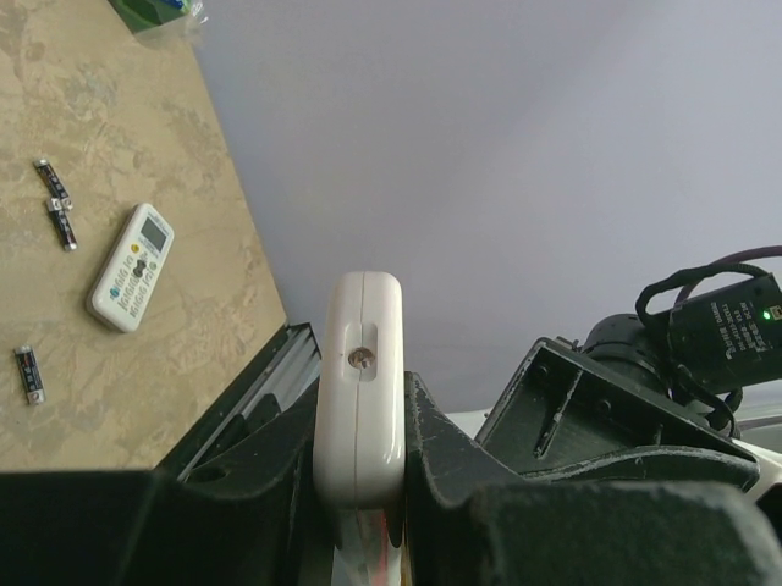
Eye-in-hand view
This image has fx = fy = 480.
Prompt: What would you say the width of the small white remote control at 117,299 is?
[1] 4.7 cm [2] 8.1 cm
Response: [1]

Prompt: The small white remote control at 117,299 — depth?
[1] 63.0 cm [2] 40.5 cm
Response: [2]

